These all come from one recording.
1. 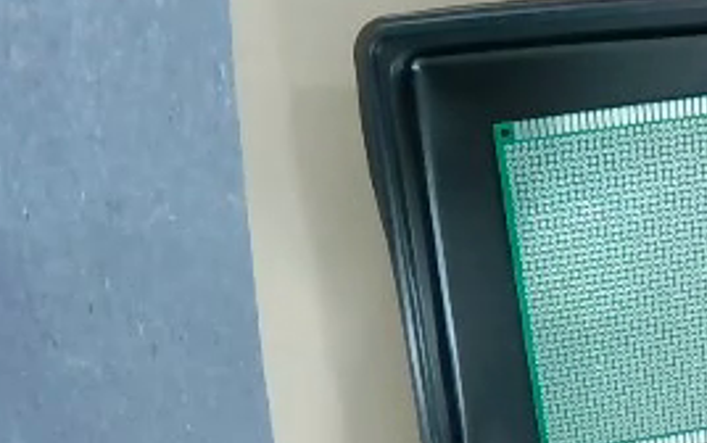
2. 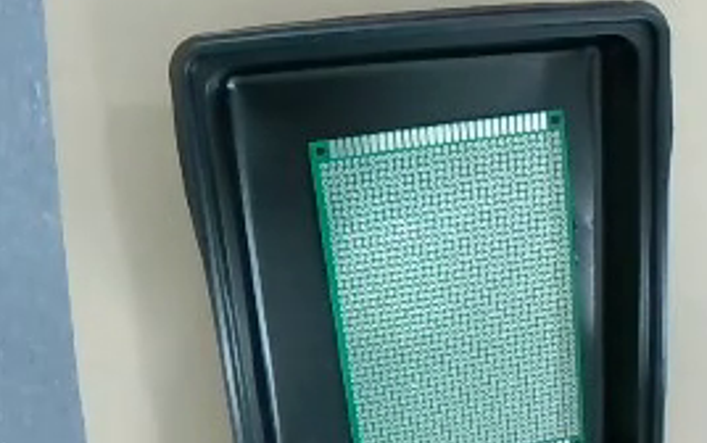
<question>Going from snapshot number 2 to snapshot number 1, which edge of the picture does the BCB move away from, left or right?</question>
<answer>Left.</answer>
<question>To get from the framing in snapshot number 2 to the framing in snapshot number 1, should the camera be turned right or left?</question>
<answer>Left.</answer>
